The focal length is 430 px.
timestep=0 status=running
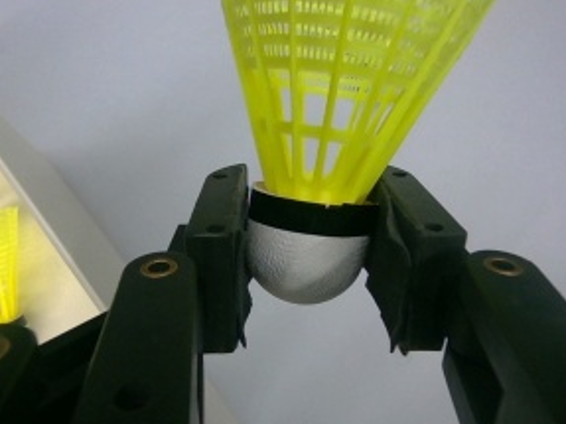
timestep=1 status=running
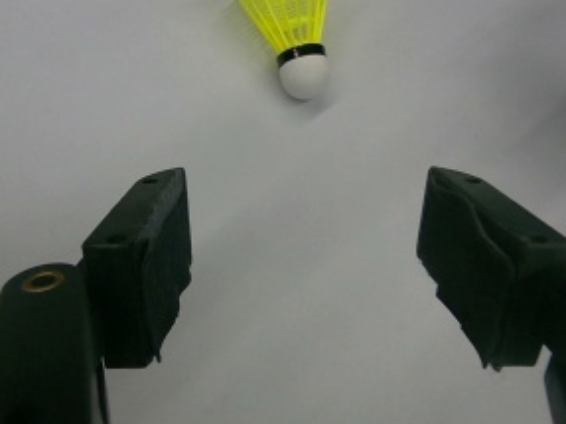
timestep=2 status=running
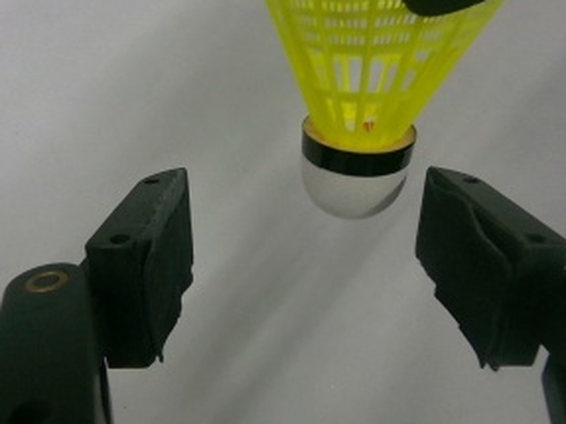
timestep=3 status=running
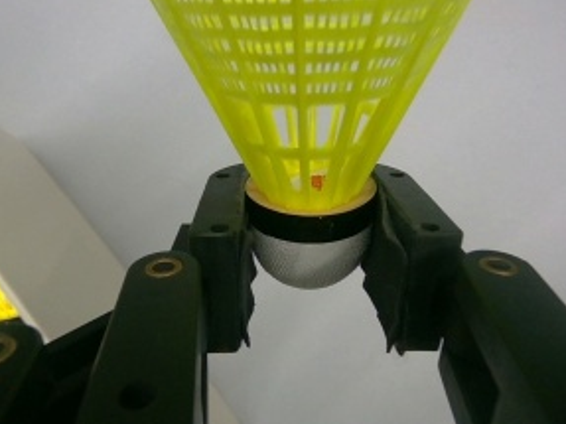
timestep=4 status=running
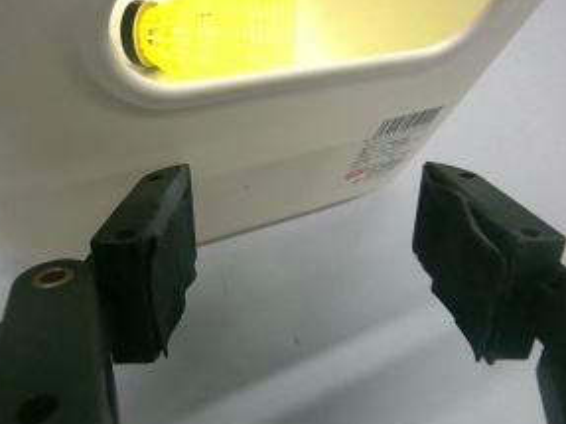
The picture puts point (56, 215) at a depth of 107mm.
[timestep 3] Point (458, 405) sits 76mm from the camera.
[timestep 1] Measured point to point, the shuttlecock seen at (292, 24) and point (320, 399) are 185mm apart.
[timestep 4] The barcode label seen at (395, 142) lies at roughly 145mm from the camera.
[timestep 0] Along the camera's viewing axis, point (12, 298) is 231mm out.
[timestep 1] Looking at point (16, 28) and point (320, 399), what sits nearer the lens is point (320, 399).
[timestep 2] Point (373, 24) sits 69mm from the camera.
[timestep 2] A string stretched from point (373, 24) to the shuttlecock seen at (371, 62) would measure 8mm.
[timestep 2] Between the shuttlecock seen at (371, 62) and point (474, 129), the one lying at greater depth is point (474, 129).
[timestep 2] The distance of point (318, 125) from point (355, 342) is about 93mm.
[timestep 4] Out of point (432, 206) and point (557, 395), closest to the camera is point (557, 395).
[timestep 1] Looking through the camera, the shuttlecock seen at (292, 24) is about 222mm away.
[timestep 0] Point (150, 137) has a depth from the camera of 282mm.
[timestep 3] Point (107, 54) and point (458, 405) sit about 271mm from each other.
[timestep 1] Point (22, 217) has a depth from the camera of 200mm.
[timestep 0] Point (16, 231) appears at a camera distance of 235mm.
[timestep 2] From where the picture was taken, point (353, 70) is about 78mm away.
